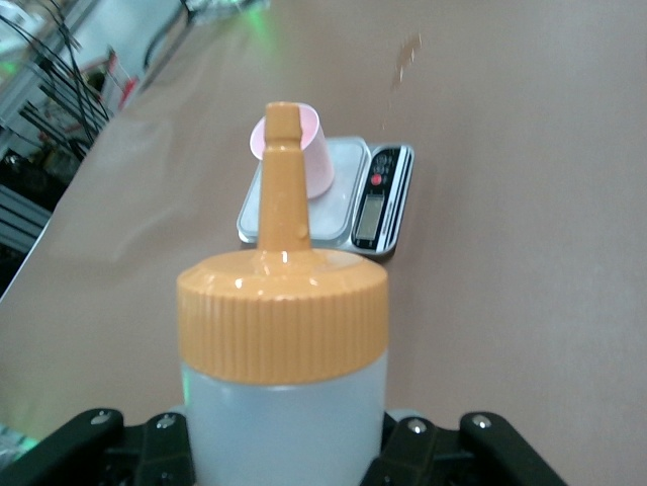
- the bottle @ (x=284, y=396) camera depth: 8.3 centimeters
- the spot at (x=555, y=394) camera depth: 31.6 centimeters
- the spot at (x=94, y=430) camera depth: 9.6 centimeters
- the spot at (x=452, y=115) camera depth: 49.0 centimeters
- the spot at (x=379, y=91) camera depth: 55.7 centimeters
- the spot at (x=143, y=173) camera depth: 66.4 centimeters
